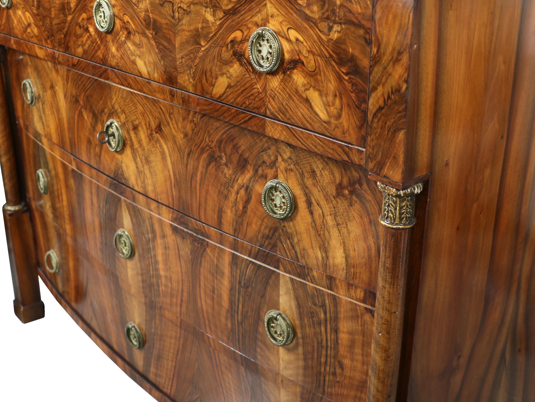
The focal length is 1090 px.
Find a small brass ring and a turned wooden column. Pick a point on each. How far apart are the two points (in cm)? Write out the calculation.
Small brass ring: at (264, 50), depth ≈ 142.8 cm
Turned wooden column: at (14, 197), depth ≈ 227.2 cm
Gap across the image ≈ 56.7 cm
Depth gap = 227.2 - 142.8 = 84.4 cm
Total distance = √(gap across the image² + depth gap²) = √(56.7² + 84.4²) = 101.7 cm
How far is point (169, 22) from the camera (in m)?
1.566
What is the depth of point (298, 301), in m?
1.576
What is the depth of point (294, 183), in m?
1.515
